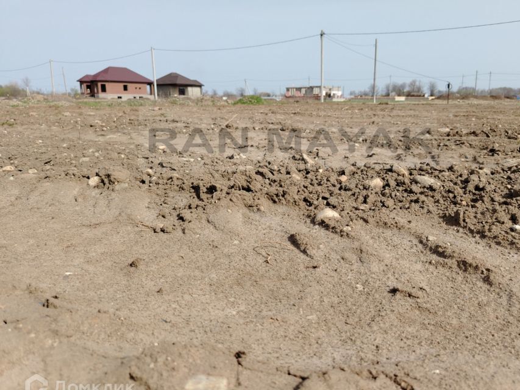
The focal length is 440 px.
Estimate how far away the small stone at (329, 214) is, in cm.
349.6
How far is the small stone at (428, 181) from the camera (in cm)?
412.5
